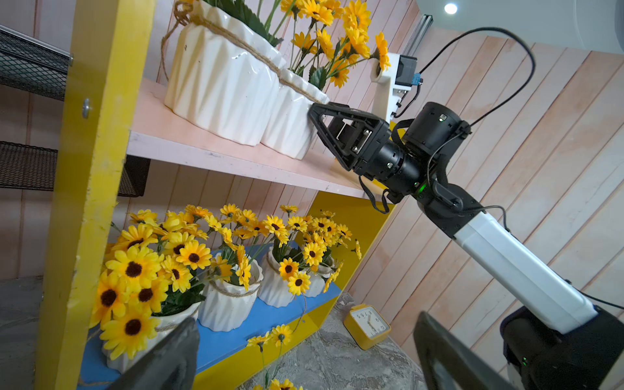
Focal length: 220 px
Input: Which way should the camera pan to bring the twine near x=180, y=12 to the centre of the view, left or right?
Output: Left.
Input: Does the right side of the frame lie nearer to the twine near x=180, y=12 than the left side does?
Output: No.
